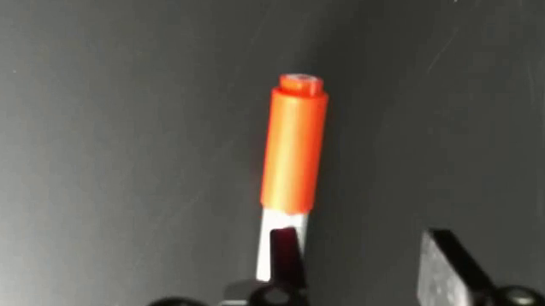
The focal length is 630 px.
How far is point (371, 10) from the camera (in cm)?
23.0
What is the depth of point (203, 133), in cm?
23.8
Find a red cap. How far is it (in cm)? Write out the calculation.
Position in the image: (294, 145)
Opposite edges: (287, 212), (302, 74)
Apparent size = sqrt((302 - 287)^2 + (212 - 74)^2) = 139 px
Physical size: about 5.1 cm
Distance = focal length * physical size / apparent size = 630 * 5.1 / 139 = 23.1 cm
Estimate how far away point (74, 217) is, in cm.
24.3
